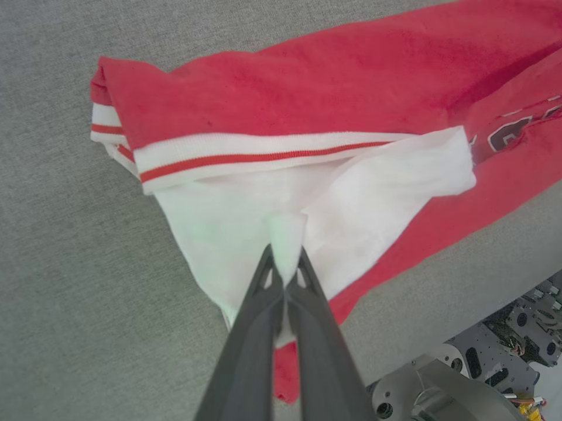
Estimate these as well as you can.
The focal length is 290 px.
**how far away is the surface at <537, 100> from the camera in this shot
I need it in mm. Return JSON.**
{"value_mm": 200}

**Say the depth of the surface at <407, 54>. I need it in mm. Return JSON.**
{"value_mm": 170}

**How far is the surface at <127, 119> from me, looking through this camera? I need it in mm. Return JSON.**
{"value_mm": 126}

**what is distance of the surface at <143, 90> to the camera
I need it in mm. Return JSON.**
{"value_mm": 127}

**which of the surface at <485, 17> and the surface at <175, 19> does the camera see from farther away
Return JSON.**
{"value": "surface at <485, 17>"}

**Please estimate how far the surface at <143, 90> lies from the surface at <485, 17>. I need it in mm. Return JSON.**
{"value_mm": 221}

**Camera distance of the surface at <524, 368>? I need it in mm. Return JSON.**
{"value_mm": 523}

